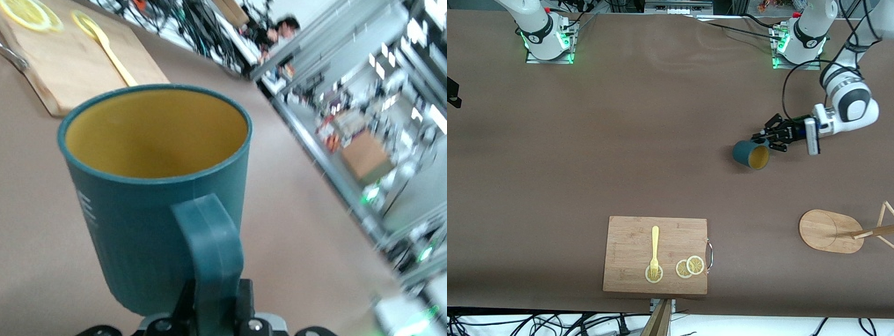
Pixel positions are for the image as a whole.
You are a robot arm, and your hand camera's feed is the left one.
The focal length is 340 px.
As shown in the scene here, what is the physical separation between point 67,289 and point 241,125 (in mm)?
195

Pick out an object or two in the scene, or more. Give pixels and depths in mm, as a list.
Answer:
- cup (148, 192): 126 mm
- handle (212, 258): 123 mm

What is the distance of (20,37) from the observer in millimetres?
400

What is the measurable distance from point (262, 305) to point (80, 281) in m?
0.261

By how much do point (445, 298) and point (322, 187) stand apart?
0.524m

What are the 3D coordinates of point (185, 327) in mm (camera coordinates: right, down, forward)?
(-14, 58, 124)

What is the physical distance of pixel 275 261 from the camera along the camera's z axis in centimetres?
57.2

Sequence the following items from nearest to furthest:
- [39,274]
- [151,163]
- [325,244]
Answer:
[151,163], [39,274], [325,244]

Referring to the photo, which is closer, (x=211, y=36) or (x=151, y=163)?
(x=151, y=163)

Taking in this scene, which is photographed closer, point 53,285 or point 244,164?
point 244,164

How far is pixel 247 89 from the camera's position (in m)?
1.361

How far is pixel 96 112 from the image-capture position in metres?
0.166

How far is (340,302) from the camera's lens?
676 millimetres

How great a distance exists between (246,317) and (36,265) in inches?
7.83

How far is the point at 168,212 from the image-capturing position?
13.3cm

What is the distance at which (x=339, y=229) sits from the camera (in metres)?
1.076

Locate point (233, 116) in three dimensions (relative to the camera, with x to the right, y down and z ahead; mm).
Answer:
(5, -26, 175)

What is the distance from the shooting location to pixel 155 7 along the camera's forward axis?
3.239 feet
